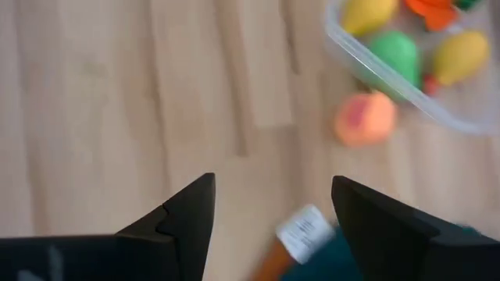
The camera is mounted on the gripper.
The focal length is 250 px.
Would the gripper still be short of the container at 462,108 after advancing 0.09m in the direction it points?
Yes
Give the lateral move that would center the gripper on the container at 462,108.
22.3cm to the right
